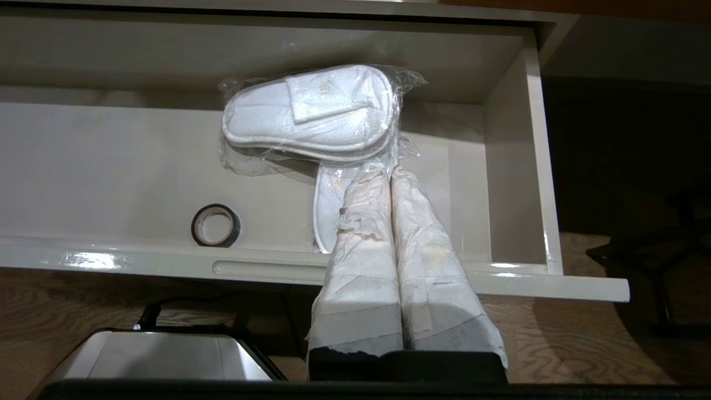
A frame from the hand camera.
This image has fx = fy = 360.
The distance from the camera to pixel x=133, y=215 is 479 millimetres.
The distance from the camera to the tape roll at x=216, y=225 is 474 millimetres.
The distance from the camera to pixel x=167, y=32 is 457 millimetres.
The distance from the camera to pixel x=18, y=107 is 525 millimetres.
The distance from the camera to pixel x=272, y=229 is 473 millimetres.
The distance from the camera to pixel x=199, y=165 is 495 millimetres.
